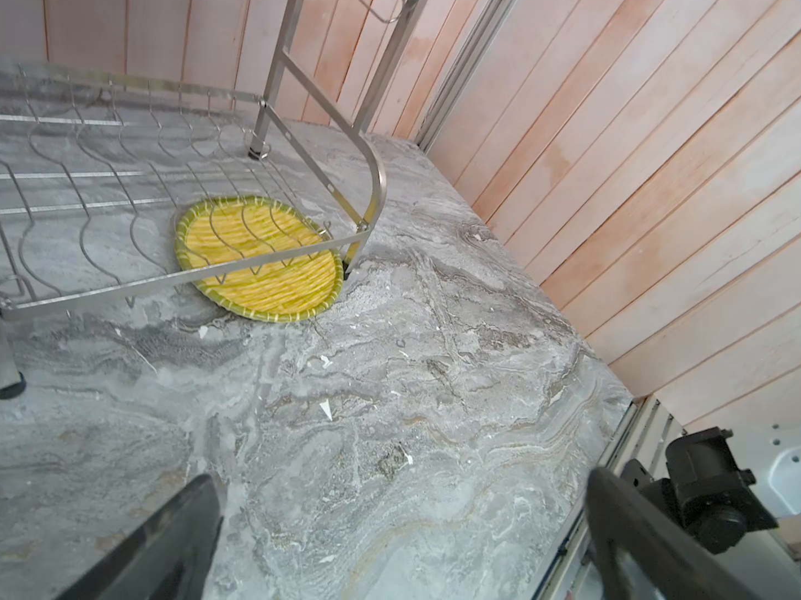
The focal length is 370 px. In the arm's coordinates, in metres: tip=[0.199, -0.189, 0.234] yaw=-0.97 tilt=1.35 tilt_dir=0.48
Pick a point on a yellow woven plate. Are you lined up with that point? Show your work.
Yellow woven plate: at (259, 224)
Where the gripper would land if it went straight down: below the image
Offset right in the image ≈ -0.076 m
Offset up in the image ≈ 0.335 m
Image right, in the arm's axes = (cos(yaw), sin(yaw)) = (cos(-0.97), sin(-0.97)) = (0.565, -0.825)
Image up, in the arm's axes = (-sin(yaw), cos(yaw)) = (0.825, 0.565)
Move = offset right × image right + offset up × image up = -0.076 × (0.565, -0.825) + 0.335 × (0.825, 0.565) = (0.233, 0.252) m
Goal = tip + move = (0.199, -0.189) + (0.233, 0.252) = (0.432, 0.063) m
Distance to move = √(0.233² + 0.252²) = 0.343 m
Lined up (within 0.02 m)? 0.343 ≥ 0.02, so no
